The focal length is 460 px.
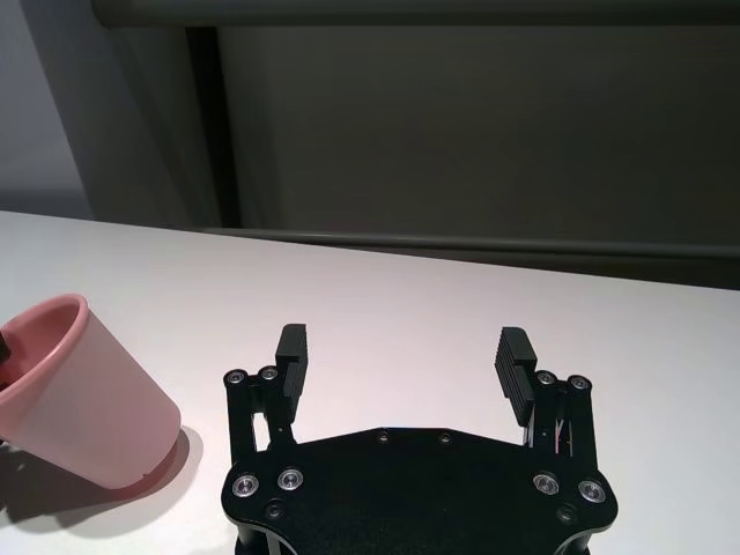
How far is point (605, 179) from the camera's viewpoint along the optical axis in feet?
2.86

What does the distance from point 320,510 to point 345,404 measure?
7.92 inches

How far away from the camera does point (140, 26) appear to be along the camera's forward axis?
61.9 cm

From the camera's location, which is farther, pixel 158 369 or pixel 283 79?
pixel 283 79

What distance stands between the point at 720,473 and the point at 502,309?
0.593 feet

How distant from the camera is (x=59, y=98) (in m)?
0.55

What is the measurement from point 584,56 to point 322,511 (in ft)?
2.89

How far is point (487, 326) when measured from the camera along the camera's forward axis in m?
0.37

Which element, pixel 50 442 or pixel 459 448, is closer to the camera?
pixel 459 448

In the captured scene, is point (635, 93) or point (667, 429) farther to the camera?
point (635, 93)

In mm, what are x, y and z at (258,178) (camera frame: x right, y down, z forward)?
(-240, -218, 954)

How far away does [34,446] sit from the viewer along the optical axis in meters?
0.19

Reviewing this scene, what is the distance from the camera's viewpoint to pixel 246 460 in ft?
0.35

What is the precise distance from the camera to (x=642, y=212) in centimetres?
89.8

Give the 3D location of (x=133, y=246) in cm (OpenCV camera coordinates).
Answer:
(-25.9, -3.9, 49.1)

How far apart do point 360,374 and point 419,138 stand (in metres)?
0.65

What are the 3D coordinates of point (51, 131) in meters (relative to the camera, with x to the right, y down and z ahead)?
(-0.402, -0.189, 0.564)

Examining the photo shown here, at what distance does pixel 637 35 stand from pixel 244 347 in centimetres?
80.8

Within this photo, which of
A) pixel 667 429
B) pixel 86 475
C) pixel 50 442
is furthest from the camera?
pixel 667 429

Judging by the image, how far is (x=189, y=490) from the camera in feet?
0.80

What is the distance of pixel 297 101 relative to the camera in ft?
2.81

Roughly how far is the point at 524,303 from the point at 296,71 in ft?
2.14

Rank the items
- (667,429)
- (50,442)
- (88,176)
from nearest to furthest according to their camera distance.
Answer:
(50,442)
(667,429)
(88,176)
